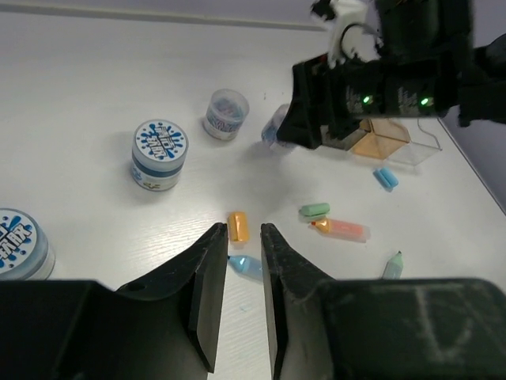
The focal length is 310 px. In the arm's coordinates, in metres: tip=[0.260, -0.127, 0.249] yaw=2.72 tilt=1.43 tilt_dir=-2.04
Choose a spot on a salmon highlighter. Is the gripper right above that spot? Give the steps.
Salmon highlighter: pixel (343, 229)
Where the gripper would land: (176, 312)
Error right in the image ≈ 0.235 m
Error up in the image ≈ 0.132 m
Image right, in the arm's axes = (cos(yaw), sin(yaw)) = (cos(2.72), sin(2.72)) = (-0.912, 0.409)
Image up, in the arm's axes = (-sin(yaw), cos(yaw)) = (-0.409, -0.912)
Move = error right × image right + error up × image up = 0.235 × (-0.912, 0.409) + 0.132 × (-0.409, -0.912) = (-0.268, -0.024) m
Goal = tip + move = (0.260, -0.127) + (-0.268, -0.024) = (-0.008, -0.151) m
Distance to move = √((-0.268)² + (-0.024)²) = 0.269 m
Lined up (within 0.02 m)? 0.269 ≥ 0.02, so no
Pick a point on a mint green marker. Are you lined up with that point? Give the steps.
Mint green marker: pixel (394, 267)
Where the gripper would land: (176, 312)
Error right in the image ≈ 0.320 m
Error up in the image ≈ 0.082 m
Image right, in the arm's axes = (cos(yaw), sin(yaw)) = (cos(2.72), sin(2.72)) = (-0.912, 0.409)
Image up, in the arm's axes = (-sin(yaw), cos(yaw)) = (-0.409, -0.912)
Move = error right × image right + error up × image up = 0.320 × (-0.912, 0.409) + 0.082 × (-0.409, -0.912) = (-0.325, 0.056) m
Goal = tip + move = (0.260, -0.127) + (-0.325, 0.056) = (-0.065, -0.071) m
Distance to move = √((-0.325)² + 0.056²) = 0.330 m
Lined up (within 0.02 m)? 0.330 ≥ 0.02, so no
